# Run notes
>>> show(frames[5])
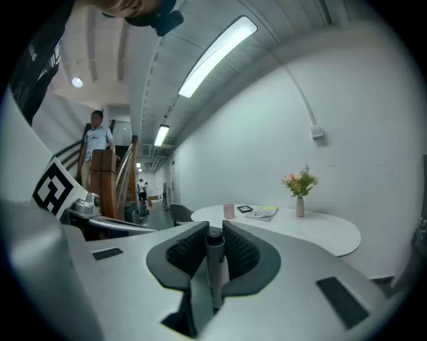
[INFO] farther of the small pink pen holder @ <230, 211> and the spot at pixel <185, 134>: The spot at pixel <185, 134>
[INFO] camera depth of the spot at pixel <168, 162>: 4.42m
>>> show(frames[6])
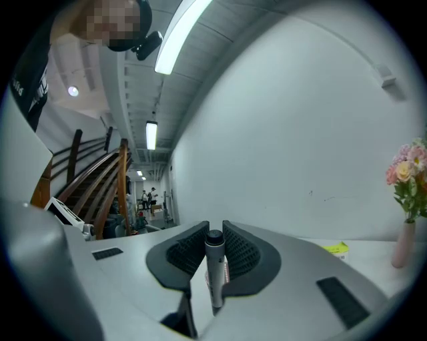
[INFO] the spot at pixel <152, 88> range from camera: 1.24m
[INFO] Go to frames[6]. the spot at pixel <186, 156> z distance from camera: 1.78m
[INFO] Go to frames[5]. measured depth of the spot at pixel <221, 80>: 1.39m
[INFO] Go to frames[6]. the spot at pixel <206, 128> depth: 1.15m
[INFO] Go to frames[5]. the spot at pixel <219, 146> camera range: 1.56m
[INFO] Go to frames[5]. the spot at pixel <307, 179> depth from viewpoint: 0.50m
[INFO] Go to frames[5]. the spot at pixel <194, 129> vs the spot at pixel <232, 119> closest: The spot at pixel <232, 119>
